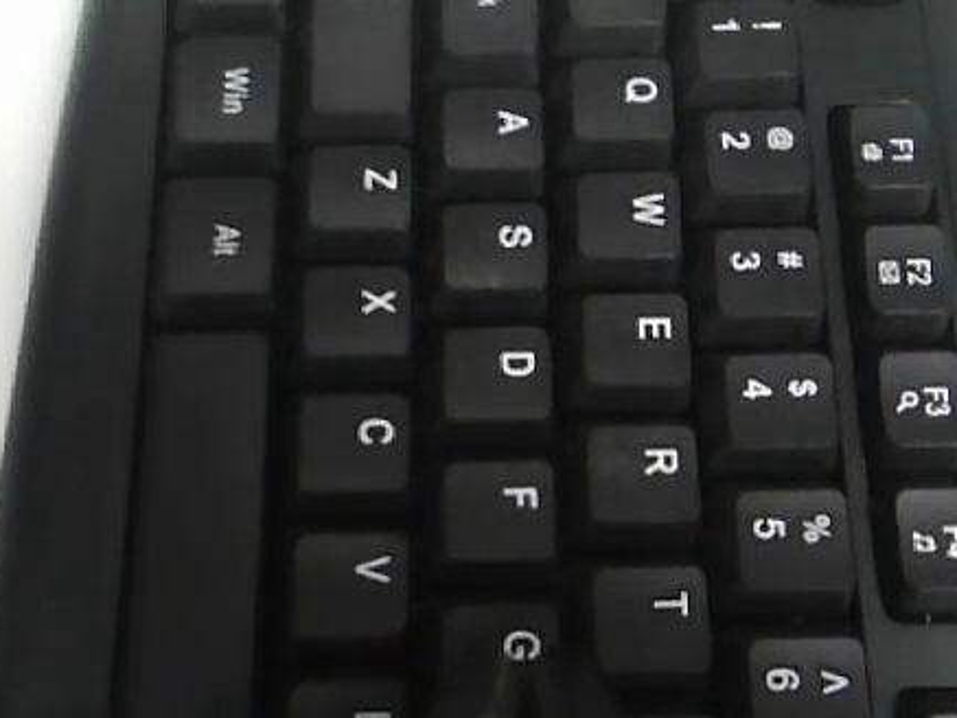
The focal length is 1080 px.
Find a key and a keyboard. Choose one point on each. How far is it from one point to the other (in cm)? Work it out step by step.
Key: at (215, 274), depth ~ 14.9 cm
Keyboard: at (517, 329), depth ~ 14.7 cm
Gap in the image plane ~ 4.2 cm
Depth gap = 14.9 - 14.7 = 0.2 cm
Distance = sqrt(gap in the image plane**2 + depth gap**2) = sqrt(4.2**2 + 0.2**2) = 4.2 cm
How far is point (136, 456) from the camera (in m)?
0.145
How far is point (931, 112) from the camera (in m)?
0.159
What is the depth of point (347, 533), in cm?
14.0
